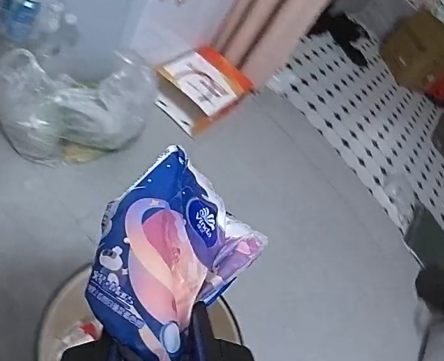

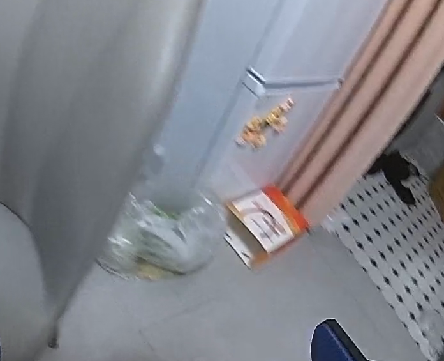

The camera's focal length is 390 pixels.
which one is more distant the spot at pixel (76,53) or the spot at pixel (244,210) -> The spot at pixel (244,210)
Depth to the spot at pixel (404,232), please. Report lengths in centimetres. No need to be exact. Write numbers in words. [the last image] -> One hundred eighty-seven centimetres
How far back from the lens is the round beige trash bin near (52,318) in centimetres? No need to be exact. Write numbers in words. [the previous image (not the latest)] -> Thirty-six centimetres
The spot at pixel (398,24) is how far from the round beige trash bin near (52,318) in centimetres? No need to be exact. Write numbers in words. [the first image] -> Two hundred sixty-eight centimetres
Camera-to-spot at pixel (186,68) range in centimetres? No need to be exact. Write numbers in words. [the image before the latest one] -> One hundred thirteen centimetres
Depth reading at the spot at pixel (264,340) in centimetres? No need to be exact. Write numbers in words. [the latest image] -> One hundred nine centimetres
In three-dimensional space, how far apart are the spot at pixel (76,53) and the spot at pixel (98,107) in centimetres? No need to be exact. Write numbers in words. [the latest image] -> Eight centimetres
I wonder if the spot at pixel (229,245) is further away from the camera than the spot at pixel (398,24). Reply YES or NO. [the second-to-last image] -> NO
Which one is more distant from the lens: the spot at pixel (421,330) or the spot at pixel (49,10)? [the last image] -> The spot at pixel (421,330)
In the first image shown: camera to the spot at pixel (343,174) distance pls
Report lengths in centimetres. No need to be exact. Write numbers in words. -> One hundred forty centimetres
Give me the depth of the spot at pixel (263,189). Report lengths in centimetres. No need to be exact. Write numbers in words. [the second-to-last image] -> One hundred eighteen centimetres
